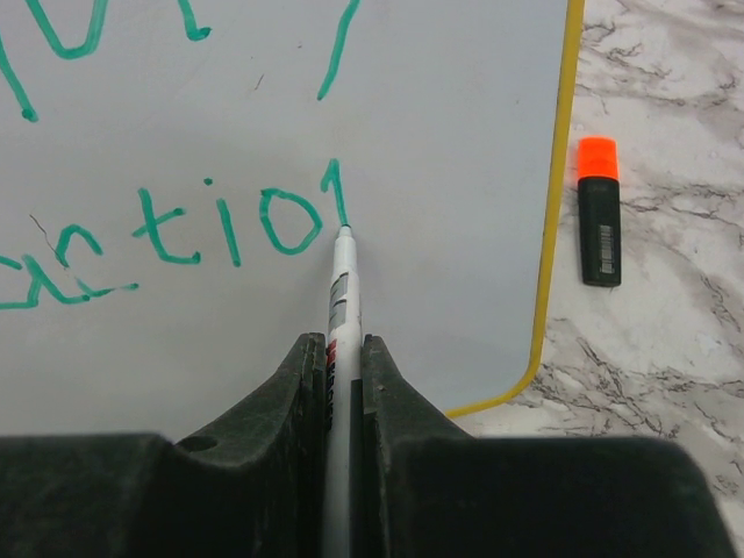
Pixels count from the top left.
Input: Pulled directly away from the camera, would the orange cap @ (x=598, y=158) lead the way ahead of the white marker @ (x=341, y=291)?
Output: Yes.
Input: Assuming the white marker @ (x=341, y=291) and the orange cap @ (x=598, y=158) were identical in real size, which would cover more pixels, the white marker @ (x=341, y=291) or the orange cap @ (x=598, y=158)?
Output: The white marker.
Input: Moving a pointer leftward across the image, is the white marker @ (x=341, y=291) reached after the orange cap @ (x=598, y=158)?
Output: Yes.
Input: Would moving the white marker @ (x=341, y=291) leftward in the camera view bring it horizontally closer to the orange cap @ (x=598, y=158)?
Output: No.
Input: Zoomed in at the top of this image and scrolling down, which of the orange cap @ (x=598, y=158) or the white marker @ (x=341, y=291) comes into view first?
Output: The orange cap.
